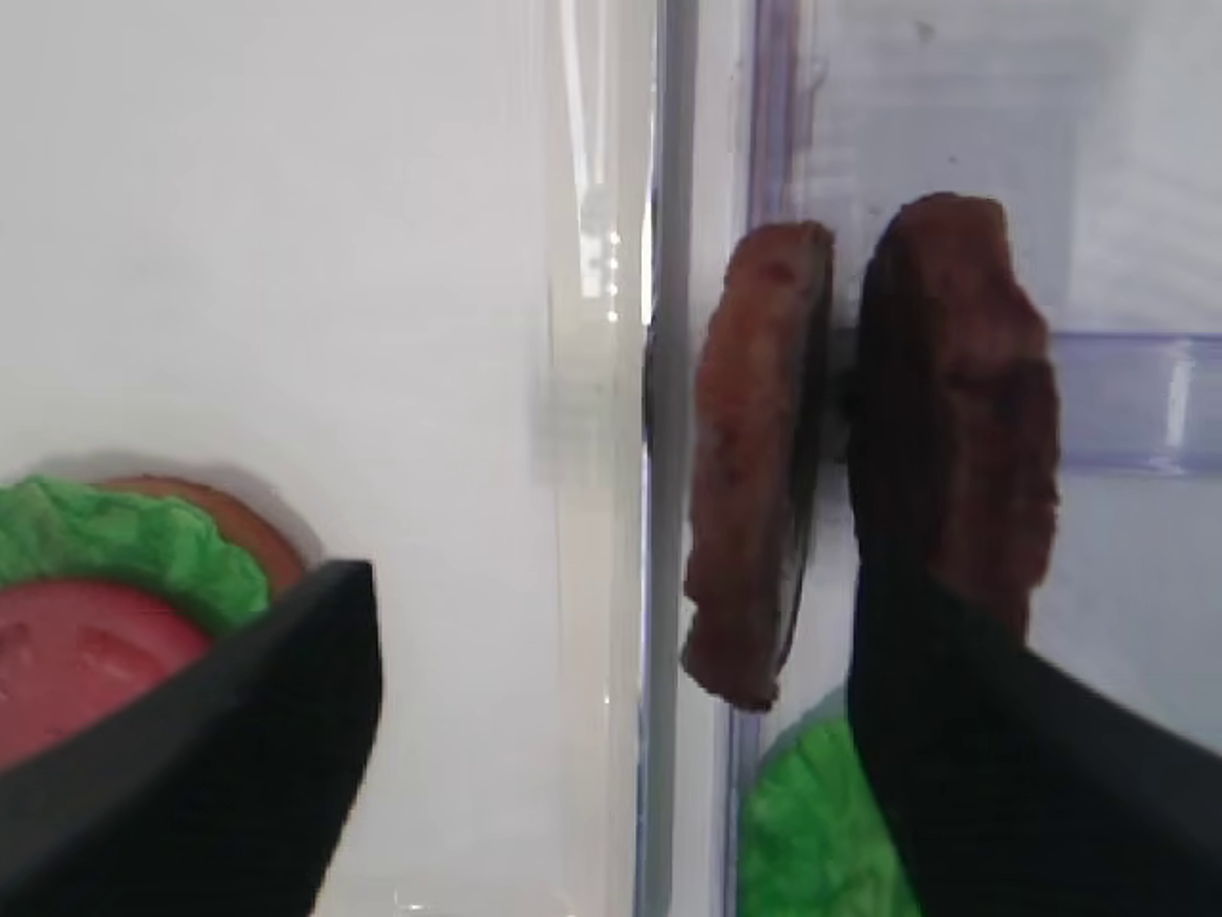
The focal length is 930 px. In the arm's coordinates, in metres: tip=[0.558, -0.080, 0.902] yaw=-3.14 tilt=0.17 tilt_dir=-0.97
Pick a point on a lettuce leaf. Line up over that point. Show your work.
Lettuce leaf: pixel (820, 822)
Where the gripper would land: (655, 425)
Offset right in the picture ~ 0.044 m
Offset up in the picture ~ -0.096 m
Picture right, in the arm's axes = (cos(yaw), sin(yaw)) = (cos(-3.14), sin(-3.14)) = (-1.000, -0.002)
Picture up, in the arm's axes = (-sin(yaw), cos(yaw)) = (0.002, -1.000)
Move = offset right * picture right + offset up * picture up = 0.044 * (-1.000, -0.002) + (-0.096) * (0.002, -1.000) = (-0.044, 0.096) m
New position = tip + move = (0.558, -0.080) + (-0.044, 0.096) = (0.514, 0.016) m
Length of the move = sqrt((-0.044)**2 + 0.096**2) = 0.106 m
Lined up before the move (within 0.02 m)? 0.106 >= 0.02, so no
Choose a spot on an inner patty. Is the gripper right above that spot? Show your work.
Inner patty: pixel (758, 461)
Where the gripper would land: (655, 425)
Offset right in the picture ~ 0.020 m
Offset up in the picture ~ 0.016 m (measured in the arm's xy plane; from this camera angle, the point appears below the landing spot)
Picture right, in the arm's axes = (cos(yaw), sin(yaw)) = (cos(-3.14), sin(-3.14)) = (-1.000, -0.002)
Picture up, in the arm's axes = (-sin(yaw), cos(yaw)) = (0.002, -1.000)
Move = offset right * picture right + offset up * picture up = 0.020 * (-1.000, -0.002) + 0.016 * (0.002, -1.000) = (-0.020, -0.016) m
New position = tip + move = (0.558, -0.080) + (-0.020, -0.016) = (0.538, -0.096) m
Length of the move = sqrt((-0.020)**2 + (-0.016)**2) = 0.026 m
Lined up (within 0.02 m)? 0.026 >= 0.02, so no
